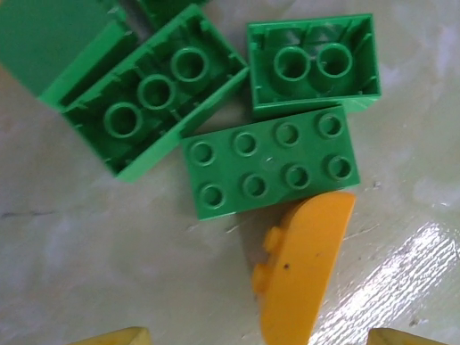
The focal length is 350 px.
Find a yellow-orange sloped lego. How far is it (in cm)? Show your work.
Location: (303, 267)
Opposite edges: (264, 261), (328, 283)
Apparent span = sqrt((328 - 264)**2 + (283 - 261)**2) = 68 px
Actual span ~ 2.4 cm
Depth = focal length * actual span / apparent span = 350 * 2.4 / 68 = 12.4 cm
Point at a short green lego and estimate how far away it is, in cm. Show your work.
Location: (312, 67)
Opposite edges: (252, 71), (376, 59)
Apparent span = sqrt((376 - 252)**2 + (71 - 59)**2) = 125 px
Actual span ~ 4.6 cm
Depth = focal length * actual span / apparent span = 350 * 4.6 / 125 = 12.9 cm
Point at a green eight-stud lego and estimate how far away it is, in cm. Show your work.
Location: (272, 174)
Opposite edges: (190, 180), (351, 144)
Apparent span = sqrt((351 - 190)**2 + (180 - 144)**2) = 165 px
Actual span ~ 6.2 cm
Depth = focal length * actual span / apparent span = 350 * 6.2 / 165 = 13.2 cm
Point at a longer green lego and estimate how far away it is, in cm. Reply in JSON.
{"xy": [156, 102], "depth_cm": 13.4}
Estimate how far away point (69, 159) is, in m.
0.15
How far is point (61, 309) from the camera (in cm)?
14.7
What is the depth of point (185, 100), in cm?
13.4
